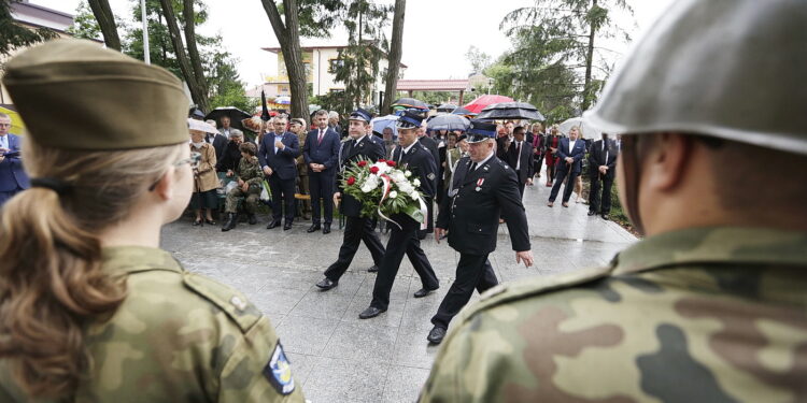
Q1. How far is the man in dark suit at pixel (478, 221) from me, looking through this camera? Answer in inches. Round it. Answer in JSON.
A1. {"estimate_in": 146}

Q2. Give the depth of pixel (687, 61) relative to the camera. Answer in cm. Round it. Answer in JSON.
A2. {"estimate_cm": 138}

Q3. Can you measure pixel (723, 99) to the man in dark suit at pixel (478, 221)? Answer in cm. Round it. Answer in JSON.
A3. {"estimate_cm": 242}

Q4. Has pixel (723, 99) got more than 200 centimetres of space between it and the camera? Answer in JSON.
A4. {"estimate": false}

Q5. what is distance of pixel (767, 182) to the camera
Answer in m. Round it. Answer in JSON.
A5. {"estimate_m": 1.35}

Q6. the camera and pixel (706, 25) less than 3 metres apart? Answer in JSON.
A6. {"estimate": true}

